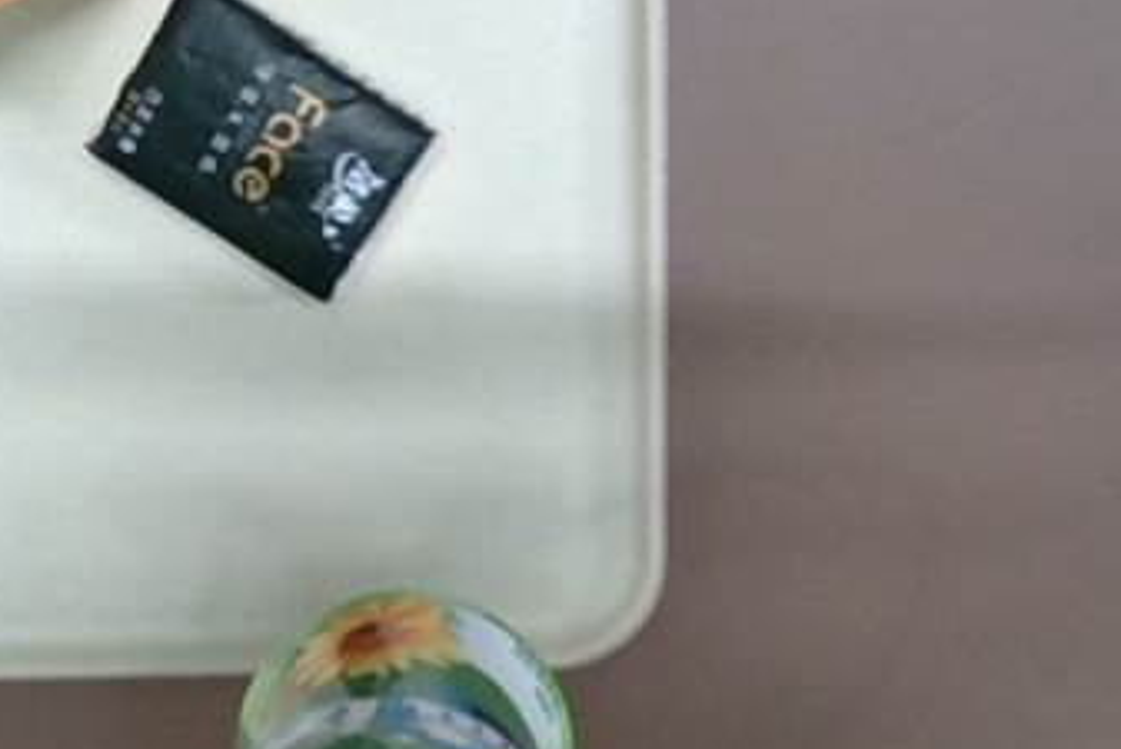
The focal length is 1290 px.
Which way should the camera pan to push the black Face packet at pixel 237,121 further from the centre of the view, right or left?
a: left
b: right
b
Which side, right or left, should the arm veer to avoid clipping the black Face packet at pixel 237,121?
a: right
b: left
a
